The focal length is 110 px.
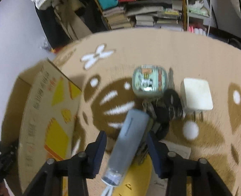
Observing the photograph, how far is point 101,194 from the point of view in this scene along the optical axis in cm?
12.4

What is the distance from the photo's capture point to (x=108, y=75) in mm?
222

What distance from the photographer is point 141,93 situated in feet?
0.537

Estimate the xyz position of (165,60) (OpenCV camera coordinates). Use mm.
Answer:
(89, -77, 198)

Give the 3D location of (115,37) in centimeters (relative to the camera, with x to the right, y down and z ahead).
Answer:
(-1.9, -18.9, 30.3)

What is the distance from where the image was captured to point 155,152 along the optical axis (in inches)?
3.05

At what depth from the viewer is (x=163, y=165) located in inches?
2.48

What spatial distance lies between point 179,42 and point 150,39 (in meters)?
0.074

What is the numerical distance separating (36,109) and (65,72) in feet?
0.687

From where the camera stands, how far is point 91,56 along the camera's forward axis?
0.286m

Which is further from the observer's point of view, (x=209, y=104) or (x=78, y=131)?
(x=78, y=131)

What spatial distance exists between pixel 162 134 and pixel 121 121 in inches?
2.71

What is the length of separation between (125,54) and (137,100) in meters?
0.121

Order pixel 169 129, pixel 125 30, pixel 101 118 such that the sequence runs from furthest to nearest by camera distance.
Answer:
1. pixel 125 30
2. pixel 101 118
3. pixel 169 129

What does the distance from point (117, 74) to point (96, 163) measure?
0.568 ft

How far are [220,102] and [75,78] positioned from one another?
312mm

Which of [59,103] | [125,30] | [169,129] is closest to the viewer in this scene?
[169,129]

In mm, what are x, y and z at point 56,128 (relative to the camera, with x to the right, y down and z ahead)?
(-104, 46, 149)

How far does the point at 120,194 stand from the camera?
0.351ft

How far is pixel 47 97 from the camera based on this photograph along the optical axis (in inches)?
5.43

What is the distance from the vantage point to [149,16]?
0.701 m

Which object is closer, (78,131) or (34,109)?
(34,109)
